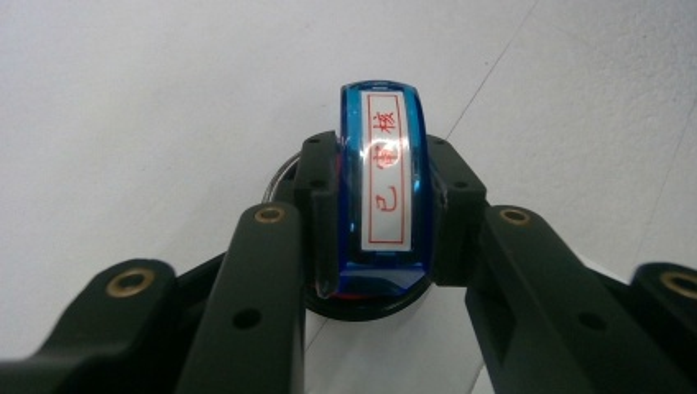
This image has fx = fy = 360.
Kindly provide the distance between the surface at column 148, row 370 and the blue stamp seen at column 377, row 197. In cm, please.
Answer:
roughly 6.0 cm
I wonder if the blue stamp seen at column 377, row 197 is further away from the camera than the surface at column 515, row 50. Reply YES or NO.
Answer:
NO.
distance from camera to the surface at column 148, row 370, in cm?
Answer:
Estimated at 5.2 cm.
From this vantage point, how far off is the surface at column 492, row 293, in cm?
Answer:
The depth is 7.5 cm.
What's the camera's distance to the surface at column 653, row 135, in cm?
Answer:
Estimated at 16.7 cm.
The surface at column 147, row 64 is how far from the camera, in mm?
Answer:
Around 164 mm.
